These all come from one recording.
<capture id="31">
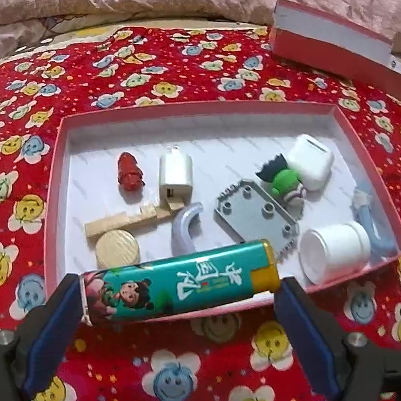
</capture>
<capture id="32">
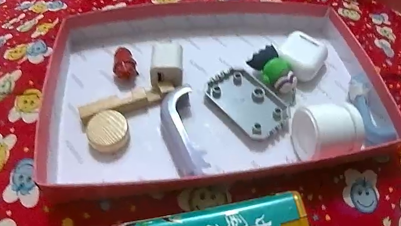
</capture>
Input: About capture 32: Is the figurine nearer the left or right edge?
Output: Right.
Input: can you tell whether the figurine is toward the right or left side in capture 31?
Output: Left.
